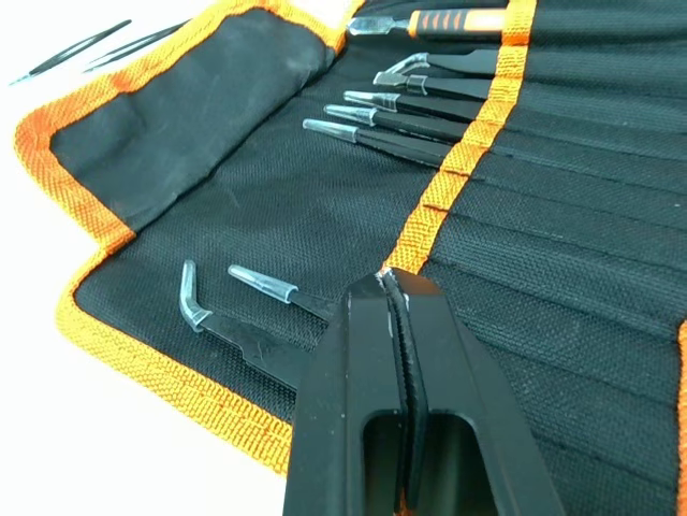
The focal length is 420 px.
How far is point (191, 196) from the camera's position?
14.4 centimetres

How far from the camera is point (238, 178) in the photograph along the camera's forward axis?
14.7cm

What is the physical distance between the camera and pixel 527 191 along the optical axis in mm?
117

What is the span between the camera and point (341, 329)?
0.243 ft

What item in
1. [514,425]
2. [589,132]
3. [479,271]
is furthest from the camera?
[589,132]

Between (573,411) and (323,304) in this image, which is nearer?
(573,411)

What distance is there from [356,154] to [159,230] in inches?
2.72

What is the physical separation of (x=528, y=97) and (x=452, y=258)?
0.07 meters

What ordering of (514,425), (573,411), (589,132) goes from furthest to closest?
(589,132)
(573,411)
(514,425)

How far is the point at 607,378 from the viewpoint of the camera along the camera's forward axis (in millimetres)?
85

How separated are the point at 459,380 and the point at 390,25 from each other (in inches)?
6.07

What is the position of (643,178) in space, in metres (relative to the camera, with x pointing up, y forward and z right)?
(0.020, 0.113, 0.081)

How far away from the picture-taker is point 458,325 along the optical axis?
80 mm

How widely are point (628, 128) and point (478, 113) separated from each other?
4.4 cm

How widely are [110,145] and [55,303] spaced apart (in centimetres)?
5.4

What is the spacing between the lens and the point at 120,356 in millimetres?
107

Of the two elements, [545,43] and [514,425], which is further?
[545,43]

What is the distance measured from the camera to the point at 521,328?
94 millimetres

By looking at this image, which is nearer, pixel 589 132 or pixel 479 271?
pixel 479 271

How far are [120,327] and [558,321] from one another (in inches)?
4.30

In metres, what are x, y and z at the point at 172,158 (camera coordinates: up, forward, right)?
(0.033, 0.149, -0.060)

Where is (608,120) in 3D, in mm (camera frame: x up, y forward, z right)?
(40, 127, 80)

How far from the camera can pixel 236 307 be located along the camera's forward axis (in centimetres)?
11.4
